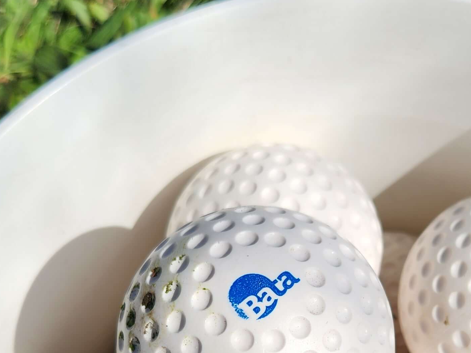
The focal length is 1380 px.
The blue bata logo at <258, 294> lies at roughly 42.4 centimeters from the camera.
The spot at <85, 83> lies at roughly 48.2 centimeters from the camera.
The spot at <341, 307> lies at roughly 43.5 centimeters from the camera.
